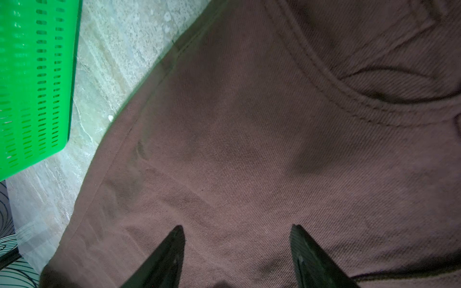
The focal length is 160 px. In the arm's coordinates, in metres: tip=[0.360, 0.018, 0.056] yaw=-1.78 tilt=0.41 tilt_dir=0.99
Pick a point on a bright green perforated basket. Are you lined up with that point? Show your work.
Bright green perforated basket: pixel (45, 35)
Where the gripper would land: (255, 189)
Error right in the picture ≈ -0.171 m
Error up in the picture ≈ 0.113 m
Picture right, in the arm's axes = (cos(yaw), sin(yaw)) = (cos(-1.78), sin(-1.78)) = (-0.208, -0.978)
Picture up, in the arm's axes = (-sin(yaw), cos(yaw)) = (0.978, -0.208)
Move = error right * picture right + error up * picture up = -0.171 * (-0.208, -0.978) + 0.113 * (0.978, -0.208) = (0.146, 0.144) m
New position = tip + move = (0.360, 0.018) + (0.146, 0.144) = (0.506, 0.162) m
Length of the move = sqrt(0.146^2 + 0.144^2) = 0.205 m
Lined up (within 0.02 m)? 0.205 >= 0.02, so no
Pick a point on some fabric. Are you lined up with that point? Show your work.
Fabric: pixel (292, 119)
Where the gripper would land: (255, 189)
Error right in the picture ≈ 0.023 m
Error up in the picture ≈ 0.057 m
Picture right, in the arm's axes = (cos(yaw), sin(yaw)) = (cos(-1.78), sin(-1.78)) = (-0.208, -0.978)
Picture up, in the arm's axes = (-sin(yaw), cos(yaw)) = (0.978, -0.208)
Move = error right * picture right + error up * picture up = 0.023 * (-0.208, -0.978) + 0.057 * (0.978, -0.208) = (0.051, -0.034) m
New position = tip + move = (0.360, 0.018) + (0.051, -0.034) = (0.411, -0.016) m
Length of the move = sqrt(0.051^2 + (-0.034)^2) = 0.061 m
Lined up (within 0.02 m)? 0.061 >= 0.02, so no
